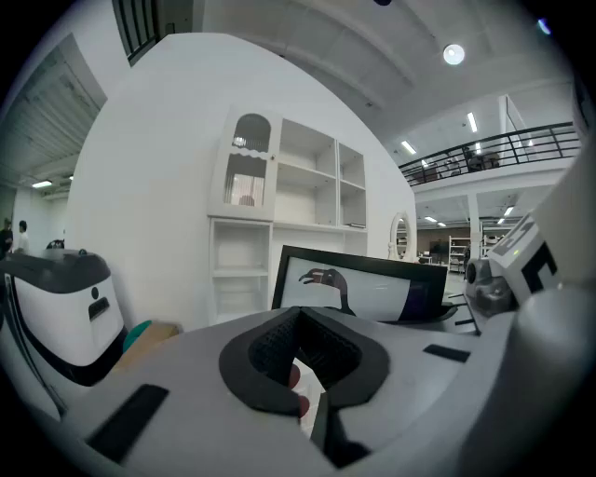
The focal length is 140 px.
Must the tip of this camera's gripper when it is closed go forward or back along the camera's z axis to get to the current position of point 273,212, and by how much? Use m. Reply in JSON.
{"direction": "forward", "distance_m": 0.541}

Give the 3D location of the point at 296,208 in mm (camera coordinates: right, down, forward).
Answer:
(-18, -209, 977)

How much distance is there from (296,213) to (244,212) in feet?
1.460

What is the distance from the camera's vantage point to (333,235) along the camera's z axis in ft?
3.643

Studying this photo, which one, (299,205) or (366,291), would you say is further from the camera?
(299,205)

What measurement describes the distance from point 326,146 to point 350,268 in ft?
3.477

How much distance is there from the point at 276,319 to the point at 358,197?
109.9cm

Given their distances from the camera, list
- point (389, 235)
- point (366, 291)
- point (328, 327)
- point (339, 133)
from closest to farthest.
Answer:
1. point (328, 327)
2. point (366, 291)
3. point (339, 133)
4. point (389, 235)

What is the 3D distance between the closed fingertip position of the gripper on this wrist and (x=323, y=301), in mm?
71

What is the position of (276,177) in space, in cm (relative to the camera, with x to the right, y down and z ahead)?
(-11.5, -30.0, 66.1)

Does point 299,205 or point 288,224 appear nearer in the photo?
point 288,224

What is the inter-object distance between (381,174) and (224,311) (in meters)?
2.040

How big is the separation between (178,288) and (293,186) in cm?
99.7

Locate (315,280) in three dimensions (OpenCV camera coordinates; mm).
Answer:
(22, 59, 186)

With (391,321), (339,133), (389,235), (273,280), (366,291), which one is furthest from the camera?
(389,235)

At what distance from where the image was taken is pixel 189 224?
0.686 metres

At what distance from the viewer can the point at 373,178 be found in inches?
54.83

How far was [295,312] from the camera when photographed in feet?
0.318

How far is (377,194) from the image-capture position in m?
1.408

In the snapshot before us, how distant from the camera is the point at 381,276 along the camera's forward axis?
126mm

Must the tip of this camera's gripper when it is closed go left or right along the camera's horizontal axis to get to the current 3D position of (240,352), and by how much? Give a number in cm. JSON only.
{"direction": "left", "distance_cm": 3.4}

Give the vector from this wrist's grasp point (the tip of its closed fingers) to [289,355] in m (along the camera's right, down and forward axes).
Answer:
(-0.015, 0.032, -0.026)

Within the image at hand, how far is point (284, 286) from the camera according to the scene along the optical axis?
8.96 inches

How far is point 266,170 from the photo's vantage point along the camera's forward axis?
2.105ft

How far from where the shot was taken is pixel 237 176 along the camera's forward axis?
58.5 centimetres

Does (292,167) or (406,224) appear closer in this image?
(292,167)

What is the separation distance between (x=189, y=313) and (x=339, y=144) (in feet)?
4.921
